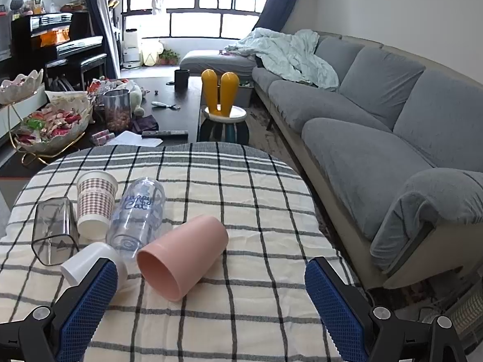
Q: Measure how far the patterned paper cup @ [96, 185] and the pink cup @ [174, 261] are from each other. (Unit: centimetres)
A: Close to 19.3 cm.
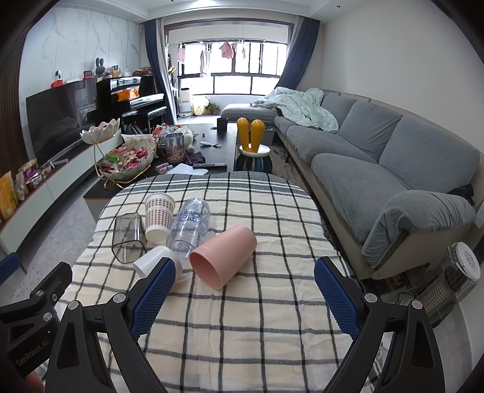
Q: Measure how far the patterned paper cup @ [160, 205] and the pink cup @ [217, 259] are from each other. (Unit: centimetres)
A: Close to 19.0 cm.
